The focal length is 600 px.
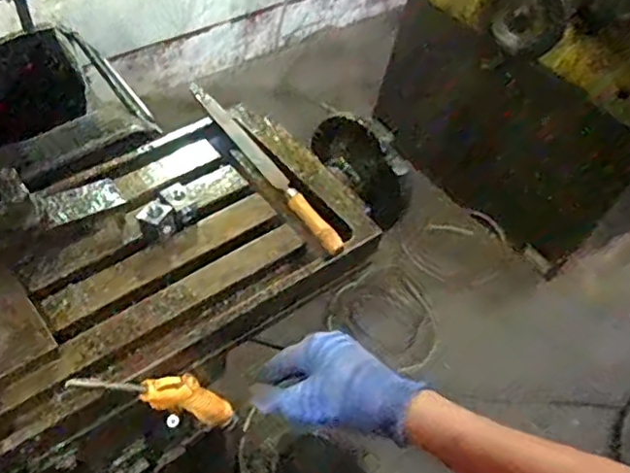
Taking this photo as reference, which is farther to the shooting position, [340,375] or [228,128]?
[228,128]

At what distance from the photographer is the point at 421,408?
0.461 metres

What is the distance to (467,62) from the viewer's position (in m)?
1.490

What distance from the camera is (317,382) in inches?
17.84

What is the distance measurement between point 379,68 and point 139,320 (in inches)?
79.93

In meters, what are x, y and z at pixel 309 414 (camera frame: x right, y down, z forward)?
(-0.007, 0.132, 0.452)

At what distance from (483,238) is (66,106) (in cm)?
127.3

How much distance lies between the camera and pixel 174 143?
2.208 ft

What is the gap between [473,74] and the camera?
1.511m

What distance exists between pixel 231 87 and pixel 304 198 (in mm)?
1717

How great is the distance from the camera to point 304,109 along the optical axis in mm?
2405

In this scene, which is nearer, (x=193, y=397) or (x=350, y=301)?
(x=193, y=397)

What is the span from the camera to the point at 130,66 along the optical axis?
73.90 inches

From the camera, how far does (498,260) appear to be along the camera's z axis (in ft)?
5.904

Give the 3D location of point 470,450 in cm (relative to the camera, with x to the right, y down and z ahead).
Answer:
(10.6, 15.2, 45.3)

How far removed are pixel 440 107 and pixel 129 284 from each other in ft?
4.013

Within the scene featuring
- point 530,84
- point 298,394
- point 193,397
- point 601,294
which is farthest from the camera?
point 601,294

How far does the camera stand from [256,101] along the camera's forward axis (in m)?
2.306

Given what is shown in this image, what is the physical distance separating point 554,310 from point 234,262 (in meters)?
1.547

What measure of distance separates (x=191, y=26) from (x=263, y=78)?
1.271ft

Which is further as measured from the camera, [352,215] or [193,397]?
[352,215]

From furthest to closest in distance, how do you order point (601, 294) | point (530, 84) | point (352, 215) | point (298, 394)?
point (601, 294), point (530, 84), point (352, 215), point (298, 394)

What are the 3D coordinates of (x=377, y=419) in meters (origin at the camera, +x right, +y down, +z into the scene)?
(0.042, 0.132, 0.449)
